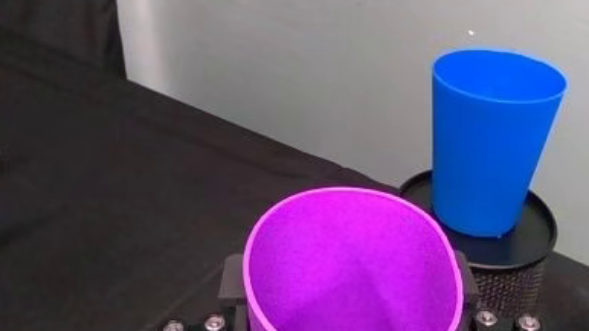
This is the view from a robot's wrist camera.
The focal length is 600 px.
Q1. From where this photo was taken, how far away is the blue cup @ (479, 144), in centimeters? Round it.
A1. 28cm

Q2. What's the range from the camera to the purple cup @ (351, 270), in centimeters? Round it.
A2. 17cm

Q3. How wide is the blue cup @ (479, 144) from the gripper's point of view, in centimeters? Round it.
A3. 5cm

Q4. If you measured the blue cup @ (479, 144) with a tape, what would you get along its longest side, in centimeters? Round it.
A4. 9cm

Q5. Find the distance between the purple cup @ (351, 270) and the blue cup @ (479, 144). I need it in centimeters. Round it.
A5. 13cm

